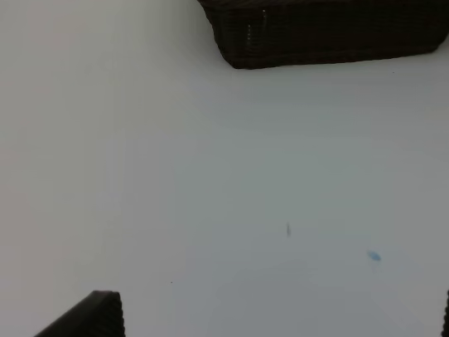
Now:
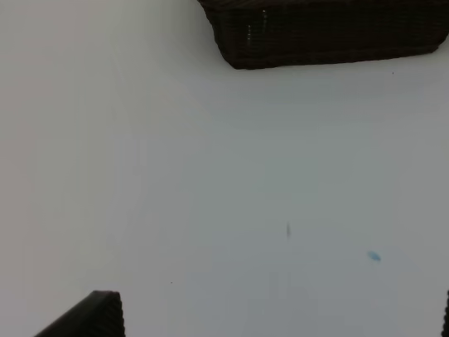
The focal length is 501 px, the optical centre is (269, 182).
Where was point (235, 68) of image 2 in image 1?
[235, 67]
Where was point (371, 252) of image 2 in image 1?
[371, 252]
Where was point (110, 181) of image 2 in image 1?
[110, 181]
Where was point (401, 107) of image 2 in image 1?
[401, 107]
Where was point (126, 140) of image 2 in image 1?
[125, 140]
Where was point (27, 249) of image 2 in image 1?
[26, 249]
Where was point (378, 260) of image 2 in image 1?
[379, 259]
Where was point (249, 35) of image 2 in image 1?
[249, 34]
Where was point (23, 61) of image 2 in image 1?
[23, 60]
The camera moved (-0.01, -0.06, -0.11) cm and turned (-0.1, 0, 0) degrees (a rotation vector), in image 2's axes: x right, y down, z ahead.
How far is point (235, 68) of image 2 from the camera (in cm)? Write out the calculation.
Match in image 1: (235, 67)
Lens distortion: small
With the camera's turn undone = (235, 67) rotated by (0.1, 0, 0) degrees = (235, 66)
Disparity in y = 66 - 68 = -2 px, too small to triangulate
Estimated depth ≈ 53.1 cm
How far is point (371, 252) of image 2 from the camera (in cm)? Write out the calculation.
Match in image 1: (371, 252)
Lens distortion: small
With the camera's turn undone = (371, 252) rotated by (0.1, 0, 0) degrees = (371, 251)
Disparity in y = 251 - 252 = -1 px, too small to triangulate
Estimated depth ≈ 41.1 cm
